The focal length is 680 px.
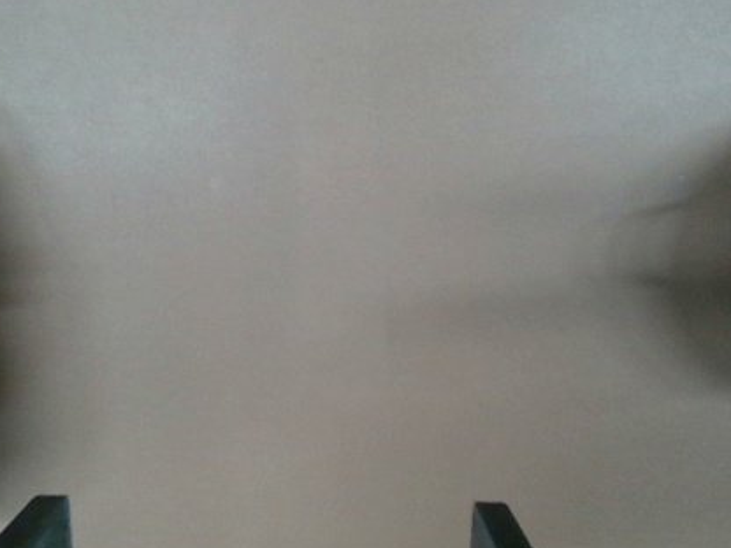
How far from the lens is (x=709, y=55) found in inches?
22.97

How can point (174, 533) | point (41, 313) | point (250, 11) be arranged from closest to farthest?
point (250, 11), point (41, 313), point (174, 533)

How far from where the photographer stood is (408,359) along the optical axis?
622 millimetres

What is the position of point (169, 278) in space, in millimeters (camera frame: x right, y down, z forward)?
(-175, 4, 594)

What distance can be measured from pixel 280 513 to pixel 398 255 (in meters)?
0.273

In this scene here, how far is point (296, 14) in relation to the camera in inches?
21.94

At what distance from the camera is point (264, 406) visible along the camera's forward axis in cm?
62.4

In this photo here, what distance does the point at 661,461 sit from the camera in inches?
25.80

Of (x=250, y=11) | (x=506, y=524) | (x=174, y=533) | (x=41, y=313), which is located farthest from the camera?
(x=174, y=533)

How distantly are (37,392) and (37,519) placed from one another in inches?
20.89

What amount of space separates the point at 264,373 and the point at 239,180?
6.93 inches

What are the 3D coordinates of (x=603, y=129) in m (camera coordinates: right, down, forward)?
(0.200, -0.122, 0.591)

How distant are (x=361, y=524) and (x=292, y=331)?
203 millimetres

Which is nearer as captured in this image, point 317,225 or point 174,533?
point 317,225

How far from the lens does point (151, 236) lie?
0.586m

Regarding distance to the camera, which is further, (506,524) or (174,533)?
(174,533)

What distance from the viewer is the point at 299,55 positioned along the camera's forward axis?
0.564 meters

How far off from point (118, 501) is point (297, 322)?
0.821 feet

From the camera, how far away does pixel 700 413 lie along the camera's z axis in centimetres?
64.8

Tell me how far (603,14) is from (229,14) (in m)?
0.306

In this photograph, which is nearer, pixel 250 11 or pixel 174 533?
pixel 250 11

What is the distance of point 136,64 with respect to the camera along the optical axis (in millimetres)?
557

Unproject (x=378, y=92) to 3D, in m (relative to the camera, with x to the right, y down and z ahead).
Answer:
(0.010, -0.152, 0.574)
